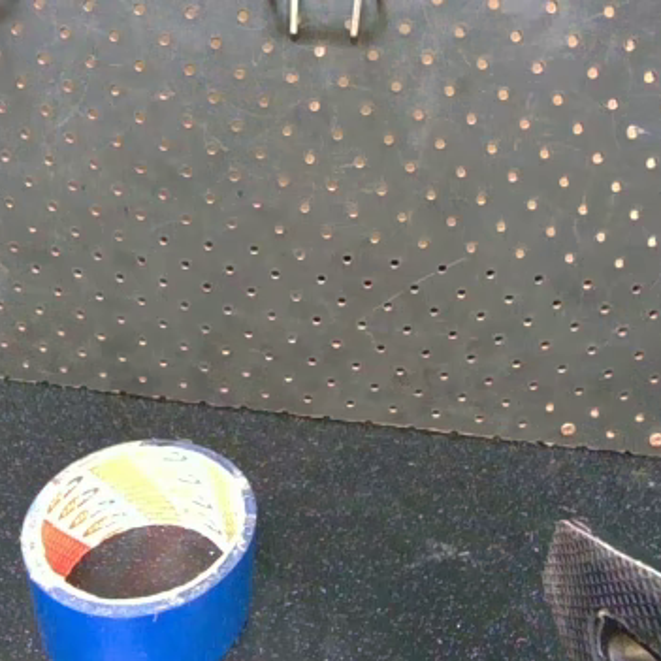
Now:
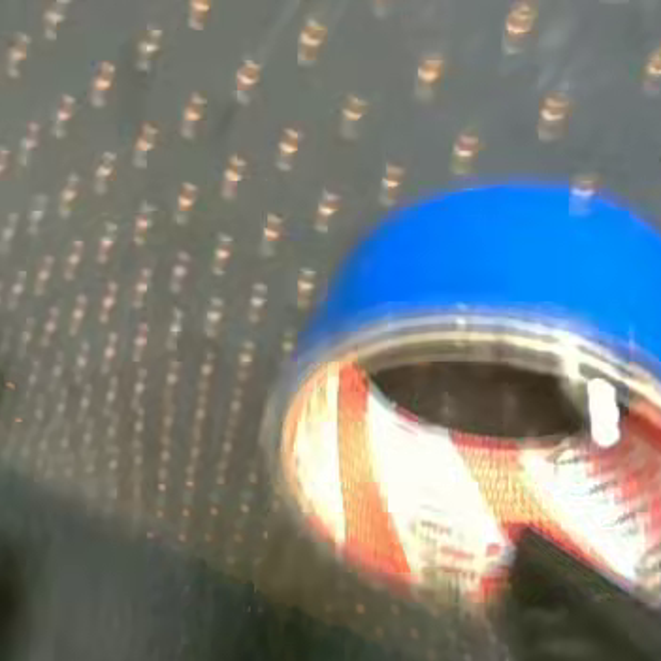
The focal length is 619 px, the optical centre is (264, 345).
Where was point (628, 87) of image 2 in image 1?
out of view
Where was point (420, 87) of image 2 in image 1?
out of view
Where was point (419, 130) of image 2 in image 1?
out of view
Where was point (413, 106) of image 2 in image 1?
out of view
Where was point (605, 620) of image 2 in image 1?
on the gripper
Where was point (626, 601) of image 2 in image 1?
on the gripper
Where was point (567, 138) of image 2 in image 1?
out of view
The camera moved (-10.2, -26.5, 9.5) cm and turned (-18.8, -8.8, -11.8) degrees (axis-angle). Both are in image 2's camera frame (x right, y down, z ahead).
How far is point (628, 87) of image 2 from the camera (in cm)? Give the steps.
Same point in image 1: out of view, so can't triangulate
Depth by eye: about 12.4 cm
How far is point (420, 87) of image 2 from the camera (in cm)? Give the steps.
Same point in image 1: out of view, so can't triangulate
Depth by eye: about 13.3 cm
